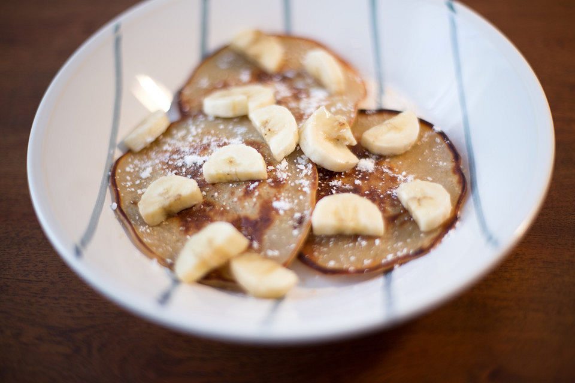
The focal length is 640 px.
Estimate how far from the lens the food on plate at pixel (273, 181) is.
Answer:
~29.5 centimetres.
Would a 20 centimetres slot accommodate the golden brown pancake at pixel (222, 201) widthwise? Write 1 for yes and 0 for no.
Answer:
1
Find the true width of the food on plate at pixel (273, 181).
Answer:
~16.3 centimetres.
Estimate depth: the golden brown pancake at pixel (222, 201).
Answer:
~29.3 centimetres.
